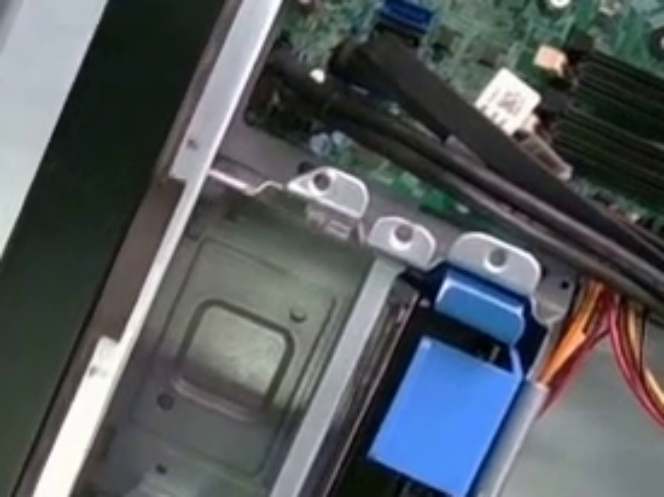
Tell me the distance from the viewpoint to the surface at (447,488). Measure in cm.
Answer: Approx. 18.2cm
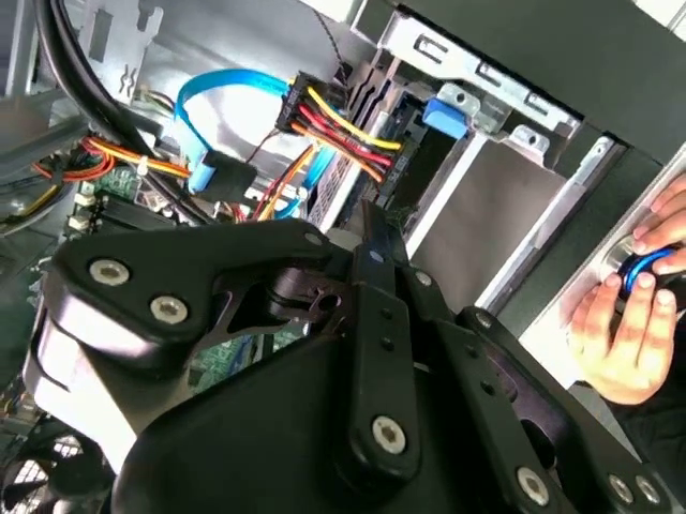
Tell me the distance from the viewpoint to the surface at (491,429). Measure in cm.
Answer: Approx. 7.2cm
